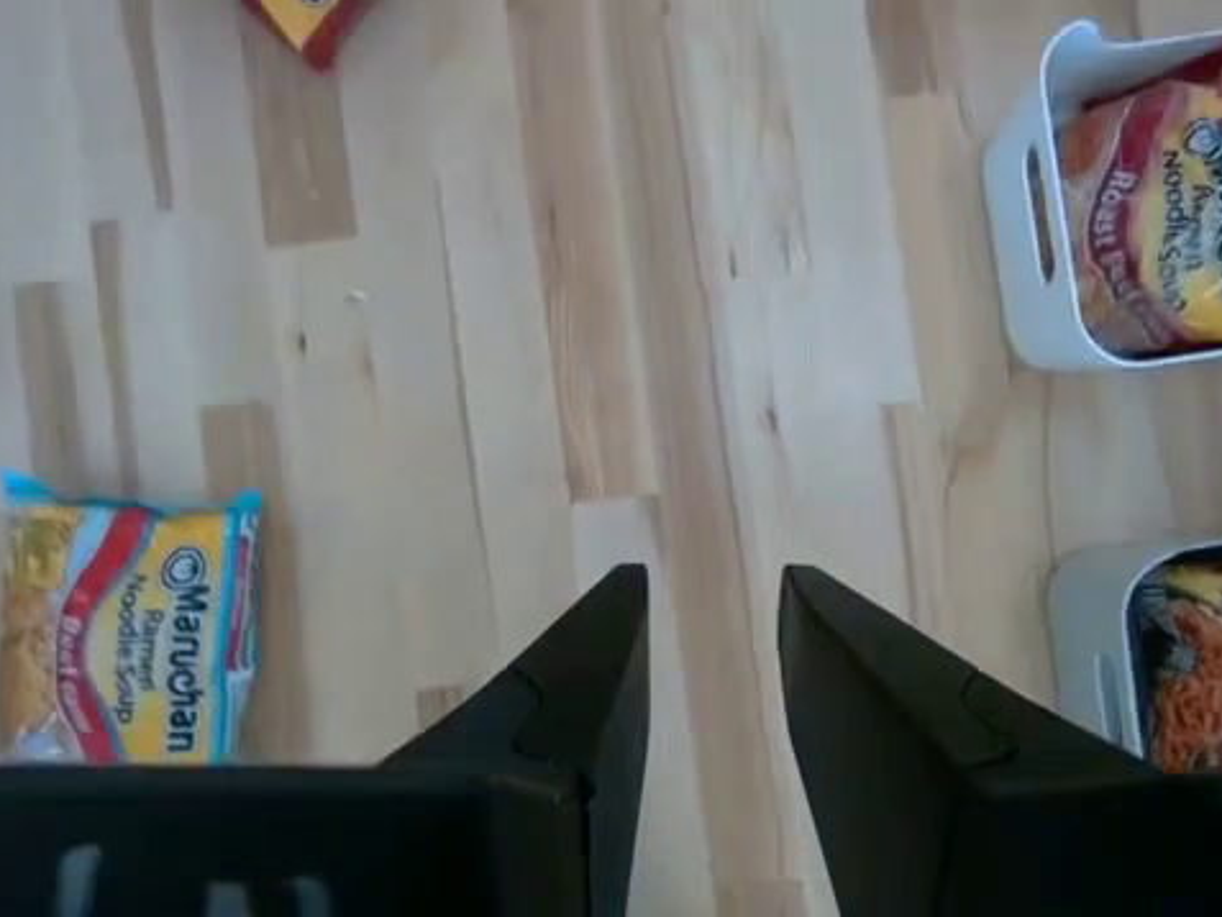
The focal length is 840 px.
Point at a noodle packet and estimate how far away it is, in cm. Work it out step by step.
Location: (131, 575)
Endpoints: (2, 617), (256, 629)
Apparent size = sqrt((256 - 2)**2 + (629 - 617)**2) = 254 px
Physical size ~ 11.1 cm
Distance = focal length * physical size / apparent size = 840 * 11.1 / 254 = 36.7 cm
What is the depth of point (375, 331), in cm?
41.1
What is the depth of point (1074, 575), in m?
0.377
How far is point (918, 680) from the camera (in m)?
0.073
